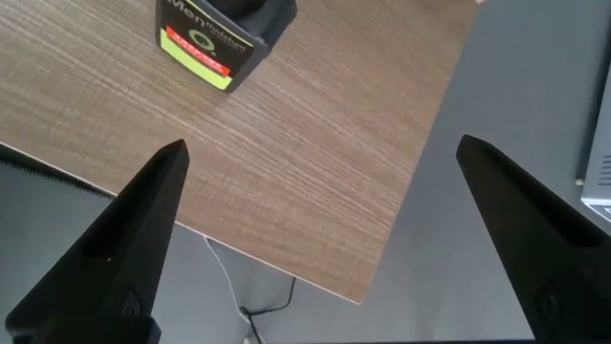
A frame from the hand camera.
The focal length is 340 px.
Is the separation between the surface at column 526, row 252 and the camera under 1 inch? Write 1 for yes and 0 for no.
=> 0
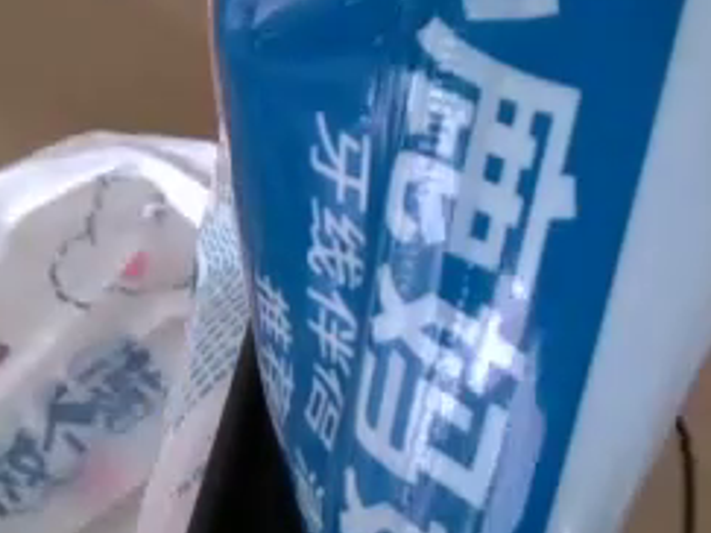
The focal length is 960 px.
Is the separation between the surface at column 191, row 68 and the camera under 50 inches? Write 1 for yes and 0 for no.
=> 1
